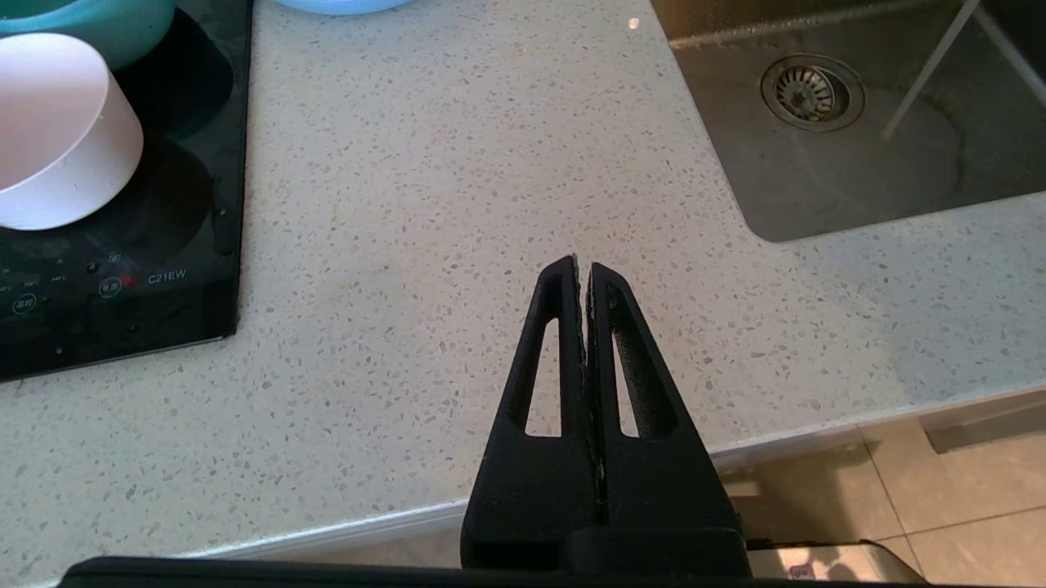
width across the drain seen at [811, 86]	0.064 m
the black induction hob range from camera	0.299 m
